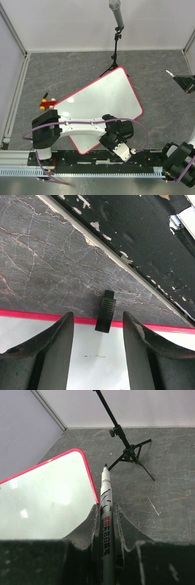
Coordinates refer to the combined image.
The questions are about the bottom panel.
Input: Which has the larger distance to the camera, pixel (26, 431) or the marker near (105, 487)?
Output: Pixel (26, 431)
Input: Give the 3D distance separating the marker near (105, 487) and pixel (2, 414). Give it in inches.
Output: 37.2 in
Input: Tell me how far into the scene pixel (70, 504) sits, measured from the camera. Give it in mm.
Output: 410 mm
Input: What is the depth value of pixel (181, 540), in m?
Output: 0.375 m
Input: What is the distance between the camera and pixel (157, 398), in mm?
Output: 584 mm
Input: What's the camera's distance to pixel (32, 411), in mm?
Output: 981 mm
